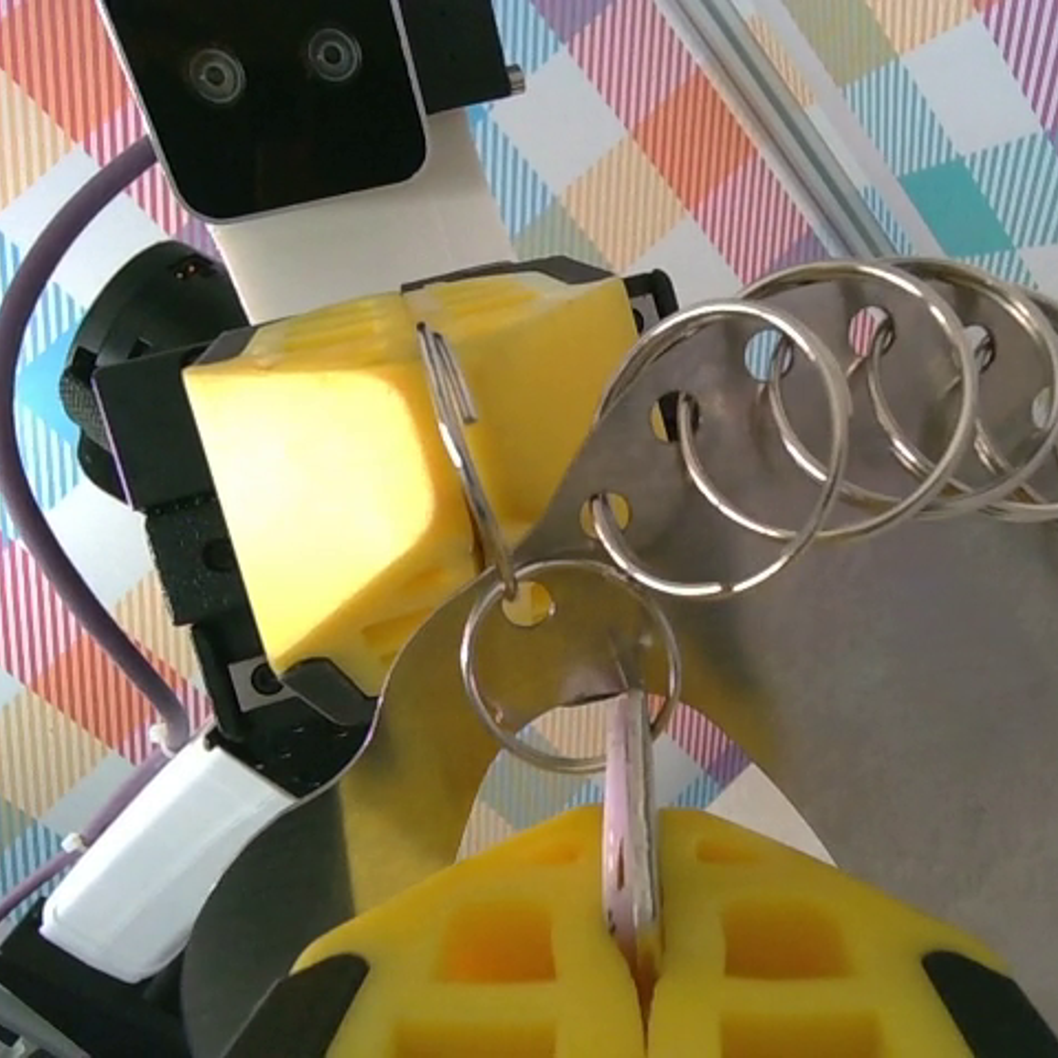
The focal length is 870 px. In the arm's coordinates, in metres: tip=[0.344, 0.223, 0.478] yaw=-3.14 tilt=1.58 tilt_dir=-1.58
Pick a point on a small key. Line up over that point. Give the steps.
Small key: at (633, 805)
Spot straight below the gripper: (640, 858)
Error right in the image ≈ 0.010 m
Error up in the image ≈ -0.010 m (as if seen from straight overhead; perspective puts the point's pixel above the landing spot)
Image right, in the arm's axes = (cos(yaw), sin(yaw)) = (cos(-3.14), sin(-3.14)) = (-1.000, -0.002)
Image up, in the arm's axes = (-sin(yaw), cos(yaw)) = (0.002, -1.000)
Move = error right * image right + error up * image up = 0.010 * (-1.000, -0.002) + (-0.010) * (0.002, -1.000) = (-0.010, 0.010) m
Target = tip + move = (0.344, 0.223) + (-0.010, 0.010) = (0.334, 0.233) m
Length of the move = sqrt((-0.010)^2 + 0.010^2) = 0.014 m
Lined up already (within 0.02 m)? 0.014 < 0.02, so yes
